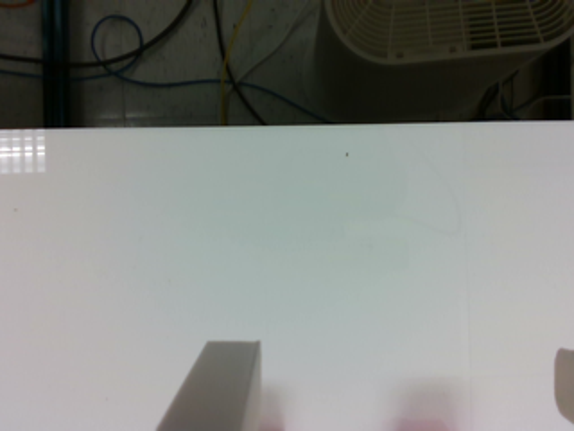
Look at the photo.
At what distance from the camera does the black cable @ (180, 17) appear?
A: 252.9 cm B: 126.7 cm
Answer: B
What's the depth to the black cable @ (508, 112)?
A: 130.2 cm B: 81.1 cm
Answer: A
